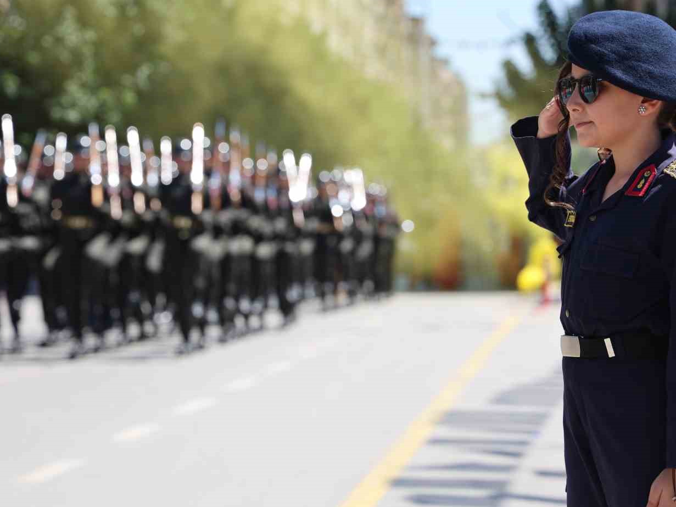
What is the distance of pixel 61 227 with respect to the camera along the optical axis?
17.4 metres

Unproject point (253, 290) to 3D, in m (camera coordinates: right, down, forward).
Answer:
(-1.04, 0.46, 20.34)

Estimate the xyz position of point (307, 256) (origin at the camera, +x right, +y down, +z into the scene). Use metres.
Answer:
(-0.51, 0.05, 27.00)

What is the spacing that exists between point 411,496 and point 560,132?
13.9 feet

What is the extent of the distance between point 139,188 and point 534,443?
930 cm

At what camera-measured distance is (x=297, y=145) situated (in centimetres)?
4709

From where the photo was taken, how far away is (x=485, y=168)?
77.9m

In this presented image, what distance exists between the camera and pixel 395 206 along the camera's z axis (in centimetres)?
5857

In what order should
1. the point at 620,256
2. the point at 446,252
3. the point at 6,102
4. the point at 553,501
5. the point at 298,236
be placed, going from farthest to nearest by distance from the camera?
the point at 446,252, the point at 6,102, the point at 298,236, the point at 553,501, the point at 620,256

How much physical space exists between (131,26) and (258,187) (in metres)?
16.2

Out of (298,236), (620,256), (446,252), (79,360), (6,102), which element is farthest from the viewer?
(446,252)

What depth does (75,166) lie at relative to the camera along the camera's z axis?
17.5 m

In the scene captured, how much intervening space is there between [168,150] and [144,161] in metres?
0.46

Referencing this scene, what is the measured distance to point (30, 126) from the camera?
3580 cm

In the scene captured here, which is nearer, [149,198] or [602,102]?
[602,102]

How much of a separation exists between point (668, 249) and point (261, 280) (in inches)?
674

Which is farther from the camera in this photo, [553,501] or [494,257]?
[494,257]

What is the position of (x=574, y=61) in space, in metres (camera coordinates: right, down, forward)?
(0.52, -0.42, 3.60)

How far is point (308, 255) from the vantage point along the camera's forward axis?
26967 mm

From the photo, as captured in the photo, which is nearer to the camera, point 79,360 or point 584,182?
point 584,182

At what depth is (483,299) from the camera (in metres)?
30.3

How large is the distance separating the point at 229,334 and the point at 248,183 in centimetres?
213

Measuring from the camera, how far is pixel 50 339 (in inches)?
706
